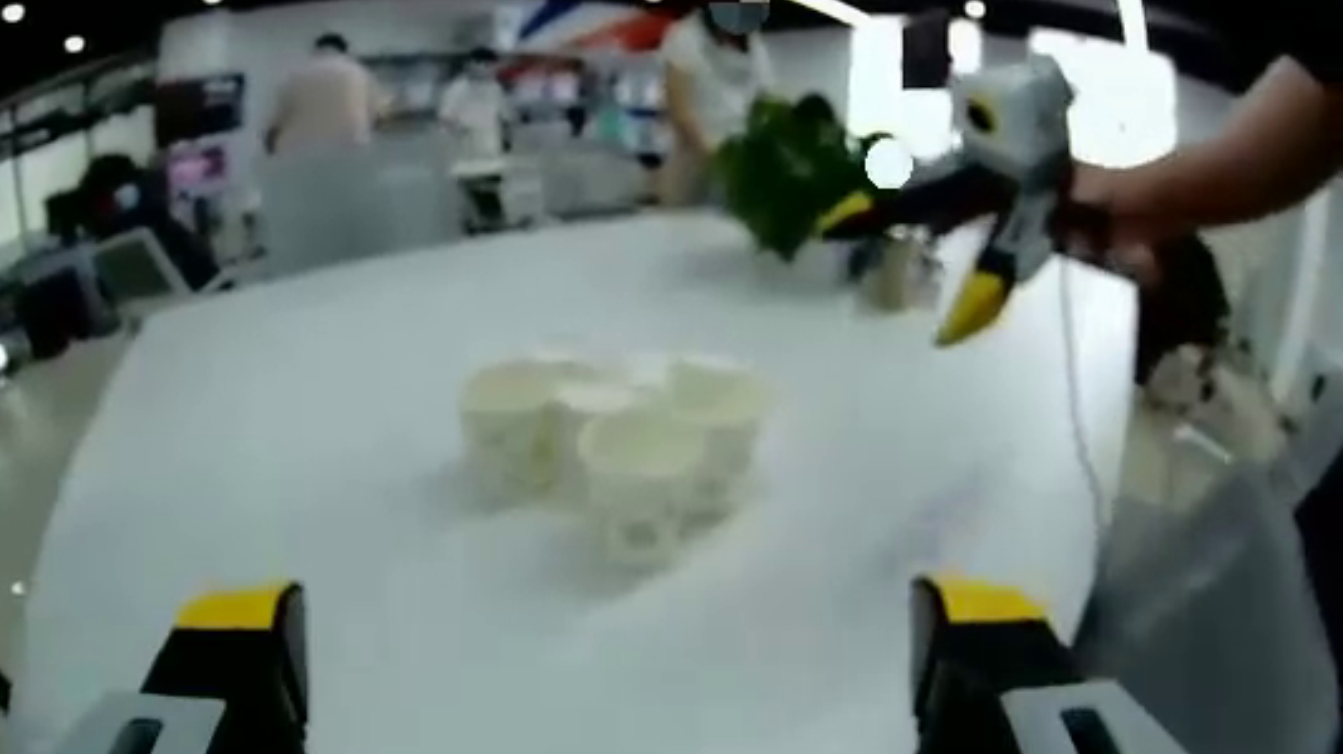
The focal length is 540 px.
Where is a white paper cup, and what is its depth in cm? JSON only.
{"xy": [637, 456], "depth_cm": 30.4}
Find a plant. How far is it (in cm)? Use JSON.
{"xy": [795, 162], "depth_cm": 69.4}
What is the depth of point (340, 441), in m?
0.44
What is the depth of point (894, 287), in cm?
73.9
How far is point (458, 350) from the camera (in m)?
0.62
